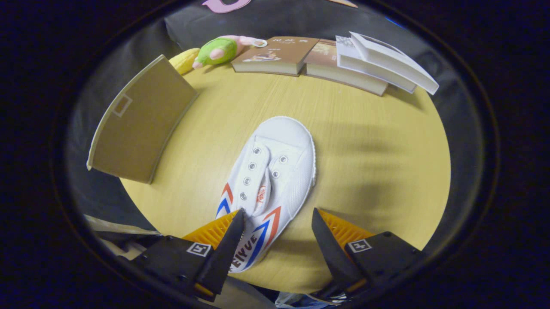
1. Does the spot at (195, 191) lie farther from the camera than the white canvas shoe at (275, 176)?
yes
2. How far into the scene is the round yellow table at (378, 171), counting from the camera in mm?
174 mm
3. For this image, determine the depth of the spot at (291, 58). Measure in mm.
217 mm
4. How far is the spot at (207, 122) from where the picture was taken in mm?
235 mm
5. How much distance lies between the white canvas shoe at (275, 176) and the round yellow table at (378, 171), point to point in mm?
156 mm
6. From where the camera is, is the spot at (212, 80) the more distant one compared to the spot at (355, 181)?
yes
